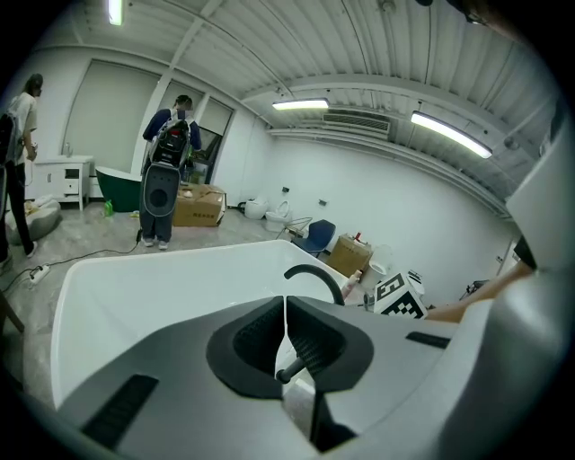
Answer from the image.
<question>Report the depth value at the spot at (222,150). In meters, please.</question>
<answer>approx. 2.831 m</answer>
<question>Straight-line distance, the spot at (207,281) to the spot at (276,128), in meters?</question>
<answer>approx. 3.974 m</answer>
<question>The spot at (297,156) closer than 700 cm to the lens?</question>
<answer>yep</answer>
